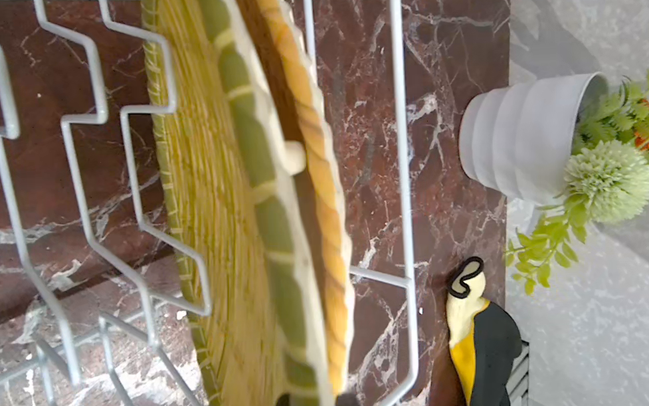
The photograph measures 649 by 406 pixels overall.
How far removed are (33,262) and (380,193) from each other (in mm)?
265

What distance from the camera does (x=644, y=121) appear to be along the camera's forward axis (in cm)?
38.8

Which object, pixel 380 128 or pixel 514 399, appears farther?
pixel 514 399

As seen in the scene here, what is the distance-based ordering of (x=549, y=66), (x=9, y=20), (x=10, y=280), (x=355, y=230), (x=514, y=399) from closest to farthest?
(x=9, y=20) → (x=10, y=280) → (x=355, y=230) → (x=549, y=66) → (x=514, y=399)

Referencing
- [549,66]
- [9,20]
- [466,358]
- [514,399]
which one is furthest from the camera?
[514,399]

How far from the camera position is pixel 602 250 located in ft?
1.952

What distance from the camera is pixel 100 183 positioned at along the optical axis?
230mm

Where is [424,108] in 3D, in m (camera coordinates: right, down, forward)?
(0.095, -0.086, 0.427)

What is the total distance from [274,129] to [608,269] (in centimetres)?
65.6

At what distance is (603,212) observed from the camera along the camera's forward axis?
36.5cm

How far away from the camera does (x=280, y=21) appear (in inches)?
3.71

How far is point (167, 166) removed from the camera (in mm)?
212

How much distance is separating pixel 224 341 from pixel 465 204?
15.62 inches

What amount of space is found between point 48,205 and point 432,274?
1.211 feet

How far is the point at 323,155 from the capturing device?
0.300ft

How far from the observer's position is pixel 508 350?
0.572 m

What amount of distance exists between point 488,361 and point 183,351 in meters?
0.392

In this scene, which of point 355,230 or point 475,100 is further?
point 475,100

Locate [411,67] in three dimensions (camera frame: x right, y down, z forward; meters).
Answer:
(0.079, -0.117, 0.402)

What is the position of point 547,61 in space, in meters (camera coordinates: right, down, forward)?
(0.295, -0.177, 0.584)

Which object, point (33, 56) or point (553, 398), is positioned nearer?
point (33, 56)

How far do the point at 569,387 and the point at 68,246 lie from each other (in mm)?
703

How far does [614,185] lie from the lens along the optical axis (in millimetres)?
355
